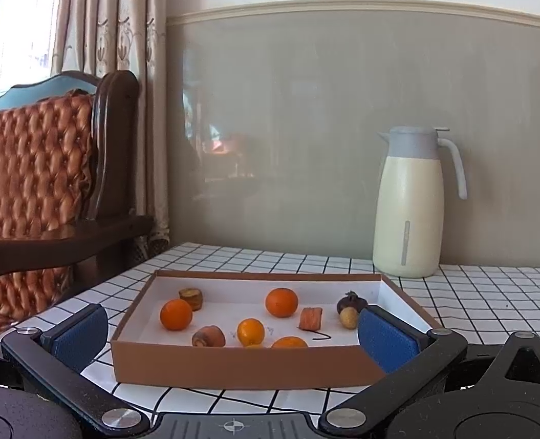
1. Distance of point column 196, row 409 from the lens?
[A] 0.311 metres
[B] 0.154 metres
[A] 0.311 metres
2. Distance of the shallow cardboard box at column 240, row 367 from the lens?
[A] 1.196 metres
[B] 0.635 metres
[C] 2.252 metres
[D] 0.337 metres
[D] 0.337 metres
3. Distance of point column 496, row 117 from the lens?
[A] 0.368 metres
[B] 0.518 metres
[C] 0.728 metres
[C] 0.728 metres
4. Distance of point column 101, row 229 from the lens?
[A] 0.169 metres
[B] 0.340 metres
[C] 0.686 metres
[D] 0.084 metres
[C] 0.686 metres
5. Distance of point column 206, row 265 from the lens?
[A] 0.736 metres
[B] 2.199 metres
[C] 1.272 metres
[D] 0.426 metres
[A] 0.736 metres
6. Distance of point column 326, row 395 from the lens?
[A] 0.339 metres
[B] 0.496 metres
[A] 0.339 metres
